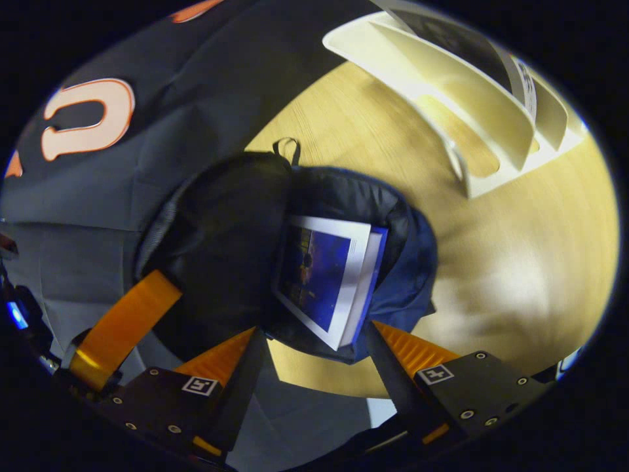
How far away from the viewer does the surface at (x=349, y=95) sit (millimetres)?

343

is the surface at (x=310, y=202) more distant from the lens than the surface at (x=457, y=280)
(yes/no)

yes

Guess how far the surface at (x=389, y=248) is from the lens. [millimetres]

256

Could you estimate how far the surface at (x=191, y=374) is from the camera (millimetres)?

68

